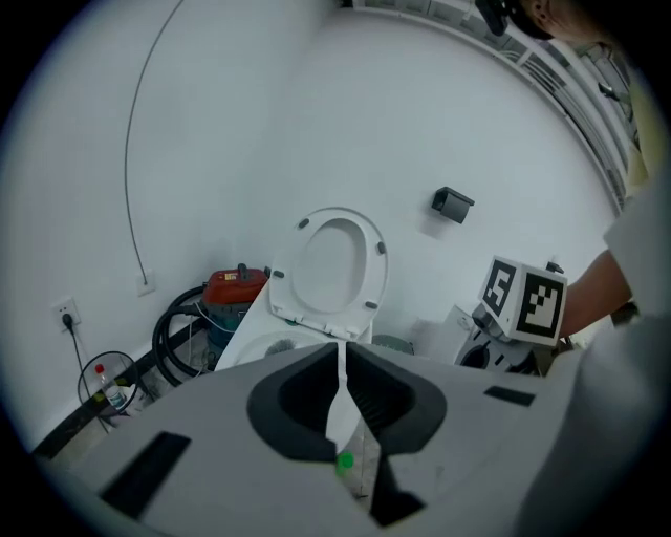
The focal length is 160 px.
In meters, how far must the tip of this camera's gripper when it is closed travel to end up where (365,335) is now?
0.45

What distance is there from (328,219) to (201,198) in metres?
0.62

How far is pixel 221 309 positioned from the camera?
0.55 m

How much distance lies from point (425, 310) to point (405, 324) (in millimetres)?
148

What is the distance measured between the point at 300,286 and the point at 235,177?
723 mm

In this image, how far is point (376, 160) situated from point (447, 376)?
901 millimetres

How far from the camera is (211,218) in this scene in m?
0.66

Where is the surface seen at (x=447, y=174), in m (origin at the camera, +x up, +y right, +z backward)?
(0.491, 0.581, -0.678)

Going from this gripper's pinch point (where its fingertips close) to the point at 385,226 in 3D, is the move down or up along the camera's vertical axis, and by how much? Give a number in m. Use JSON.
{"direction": "up", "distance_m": 0.265}

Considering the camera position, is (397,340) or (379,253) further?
(397,340)

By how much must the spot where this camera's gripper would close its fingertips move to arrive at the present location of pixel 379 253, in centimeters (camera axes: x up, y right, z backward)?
(9.6, 12.3, -38.9)

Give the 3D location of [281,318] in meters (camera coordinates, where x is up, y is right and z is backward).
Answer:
(-0.186, -0.203, -0.532)

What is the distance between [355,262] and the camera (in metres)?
0.53

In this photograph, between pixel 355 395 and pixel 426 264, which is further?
pixel 426 264

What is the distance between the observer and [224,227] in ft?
2.54

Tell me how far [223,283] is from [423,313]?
1.06 meters

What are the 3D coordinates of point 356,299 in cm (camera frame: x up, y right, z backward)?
(-10.7, 6.0, -50.1)

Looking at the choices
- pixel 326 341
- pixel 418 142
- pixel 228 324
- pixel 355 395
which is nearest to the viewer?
pixel 355 395

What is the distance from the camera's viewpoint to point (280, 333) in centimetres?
48.8

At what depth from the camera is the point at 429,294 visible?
848 millimetres

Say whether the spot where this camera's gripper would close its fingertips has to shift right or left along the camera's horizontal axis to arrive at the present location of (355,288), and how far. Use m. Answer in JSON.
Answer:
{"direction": "right", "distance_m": 0.050}

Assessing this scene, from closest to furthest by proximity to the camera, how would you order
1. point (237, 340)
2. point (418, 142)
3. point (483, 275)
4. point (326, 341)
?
point (237, 340)
point (326, 341)
point (418, 142)
point (483, 275)

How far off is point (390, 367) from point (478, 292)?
1.13 metres

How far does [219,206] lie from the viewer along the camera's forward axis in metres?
0.68

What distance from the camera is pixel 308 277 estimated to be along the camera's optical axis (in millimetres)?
526

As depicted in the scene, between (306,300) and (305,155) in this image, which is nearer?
(306,300)

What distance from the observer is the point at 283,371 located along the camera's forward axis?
6.7 centimetres
